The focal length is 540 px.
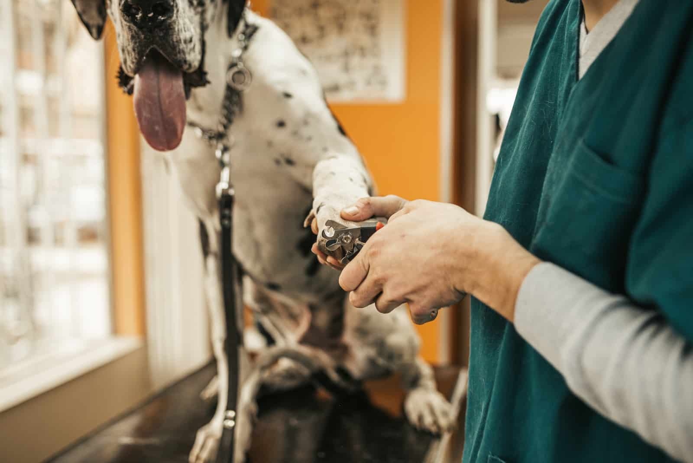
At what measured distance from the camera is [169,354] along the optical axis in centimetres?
201

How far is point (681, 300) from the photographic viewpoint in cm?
34

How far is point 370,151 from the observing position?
2.25 metres

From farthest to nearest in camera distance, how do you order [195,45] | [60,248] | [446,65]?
[446,65] → [60,248] → [195,45]

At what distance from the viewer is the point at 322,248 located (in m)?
0.63

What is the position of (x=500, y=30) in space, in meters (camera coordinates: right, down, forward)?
(0.62, -0.81, 2.18)

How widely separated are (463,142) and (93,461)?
1.95m

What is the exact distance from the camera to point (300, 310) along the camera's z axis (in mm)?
1280

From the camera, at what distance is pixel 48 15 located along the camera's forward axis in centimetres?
167

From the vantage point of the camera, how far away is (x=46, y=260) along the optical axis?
175 centimetres

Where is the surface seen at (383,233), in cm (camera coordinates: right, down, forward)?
(4, 0, 54)

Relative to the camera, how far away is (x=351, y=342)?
127 cm

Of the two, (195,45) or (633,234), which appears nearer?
(633,234)

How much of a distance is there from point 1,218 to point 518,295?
1.55 meters

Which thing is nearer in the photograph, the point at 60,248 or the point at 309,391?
the point at 309,391

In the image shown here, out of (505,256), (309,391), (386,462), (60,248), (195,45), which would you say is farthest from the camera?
(60,248)

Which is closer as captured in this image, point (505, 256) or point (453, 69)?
point (505, 256)

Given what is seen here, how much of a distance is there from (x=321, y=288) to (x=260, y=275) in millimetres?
140

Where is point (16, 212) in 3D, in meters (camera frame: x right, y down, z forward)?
(-0.94, -0.05, 1.54)

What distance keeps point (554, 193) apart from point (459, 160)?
207 centimetres

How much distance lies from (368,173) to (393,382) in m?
0.72

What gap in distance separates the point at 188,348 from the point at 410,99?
133 cm

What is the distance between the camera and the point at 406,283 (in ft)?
1.68
